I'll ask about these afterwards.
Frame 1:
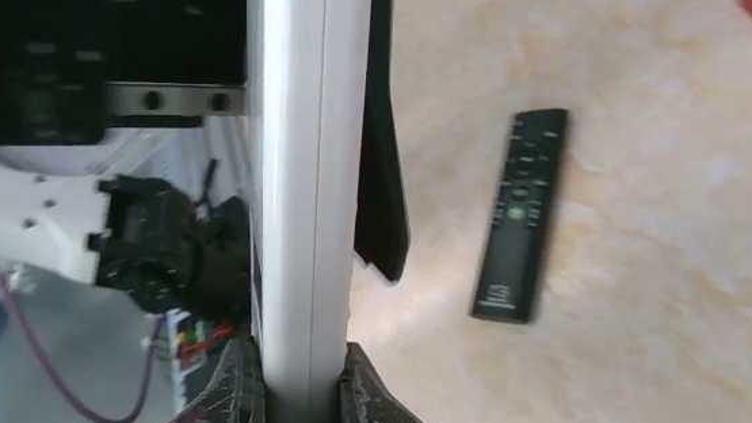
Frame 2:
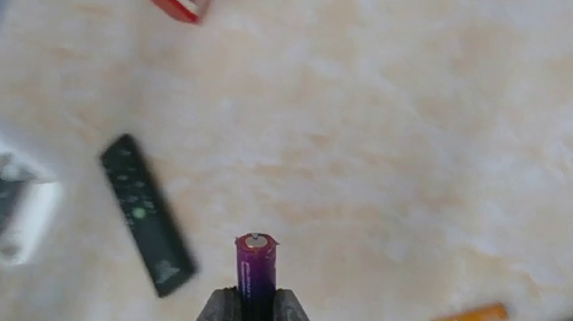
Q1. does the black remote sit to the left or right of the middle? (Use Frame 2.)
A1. left

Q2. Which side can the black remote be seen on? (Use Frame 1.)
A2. right

